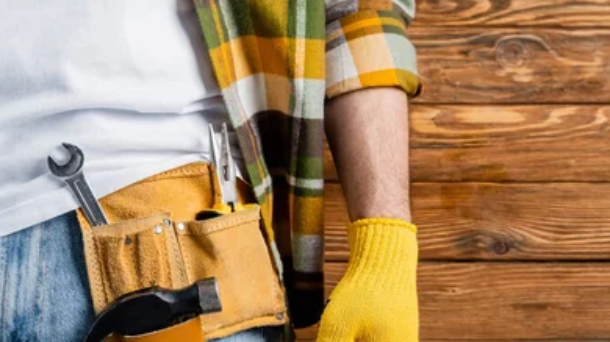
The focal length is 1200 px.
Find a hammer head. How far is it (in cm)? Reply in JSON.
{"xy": [149, 313], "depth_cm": 98.3}
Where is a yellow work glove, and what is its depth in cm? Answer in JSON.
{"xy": [371, 331], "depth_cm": 109.7}
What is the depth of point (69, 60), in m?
0.975
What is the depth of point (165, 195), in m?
1.043
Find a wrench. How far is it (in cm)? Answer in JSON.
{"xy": [78, 185], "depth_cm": 99.3}
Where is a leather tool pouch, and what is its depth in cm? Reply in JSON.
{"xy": [185, 249], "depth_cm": 104.6}
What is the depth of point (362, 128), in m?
1.125
